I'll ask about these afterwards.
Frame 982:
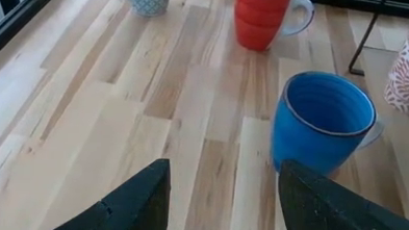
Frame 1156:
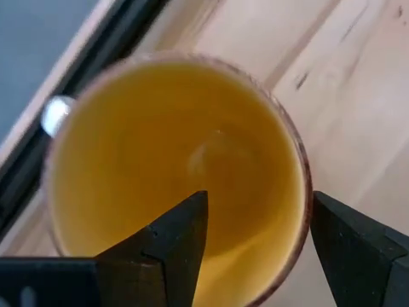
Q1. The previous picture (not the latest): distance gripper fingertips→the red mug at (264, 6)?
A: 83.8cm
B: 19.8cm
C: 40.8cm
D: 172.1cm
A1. C: 40.8cm

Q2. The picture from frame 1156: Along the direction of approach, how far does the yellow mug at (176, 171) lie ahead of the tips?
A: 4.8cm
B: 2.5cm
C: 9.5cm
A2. A: 4.8cm

